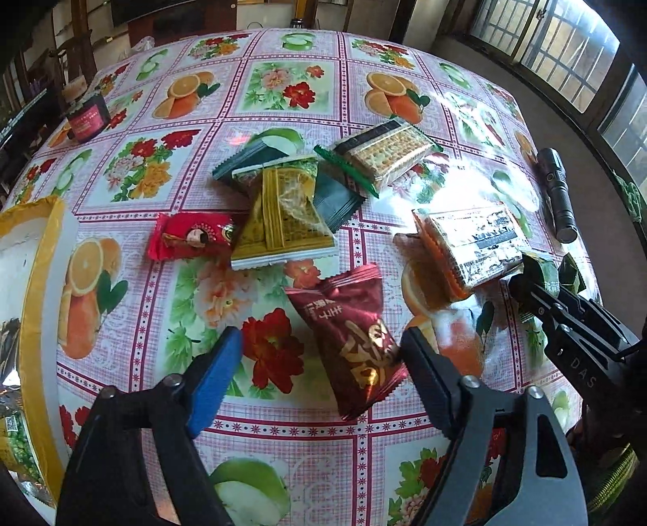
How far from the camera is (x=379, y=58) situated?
9.38 inches

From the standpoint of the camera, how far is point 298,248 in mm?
117

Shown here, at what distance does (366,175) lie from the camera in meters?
0.158

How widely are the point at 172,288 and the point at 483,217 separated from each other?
0.694 feet

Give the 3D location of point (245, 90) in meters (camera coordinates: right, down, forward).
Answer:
(-0.081, -0.187, 0.208)

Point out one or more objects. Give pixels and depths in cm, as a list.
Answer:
- dark red snack bag (348, 336): 9.8 cm
- fruit-print tablecloth (279, 85): 21.1 cm

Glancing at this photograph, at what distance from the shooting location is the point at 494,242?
0.145m

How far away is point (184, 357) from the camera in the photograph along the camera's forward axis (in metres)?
0.106

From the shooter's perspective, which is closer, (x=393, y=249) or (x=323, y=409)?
(x=323, y=409)

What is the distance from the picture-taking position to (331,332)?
0.100 meters

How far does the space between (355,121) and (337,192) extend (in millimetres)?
108

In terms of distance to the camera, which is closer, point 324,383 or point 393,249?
point 324,383

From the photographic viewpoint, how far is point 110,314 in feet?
0.351

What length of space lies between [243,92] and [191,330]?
0.237m

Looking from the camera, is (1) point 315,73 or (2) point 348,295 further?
(1) point 315,73

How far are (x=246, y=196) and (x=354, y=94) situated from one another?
6.68 inches

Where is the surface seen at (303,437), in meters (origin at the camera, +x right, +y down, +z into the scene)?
(-0.009, 0.082, 0.098)

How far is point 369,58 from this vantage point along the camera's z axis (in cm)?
23.4
